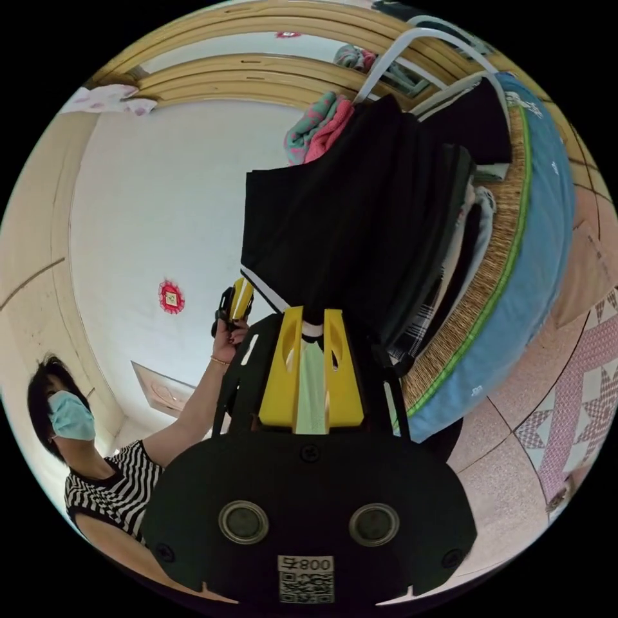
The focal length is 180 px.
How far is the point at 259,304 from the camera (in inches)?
43.71
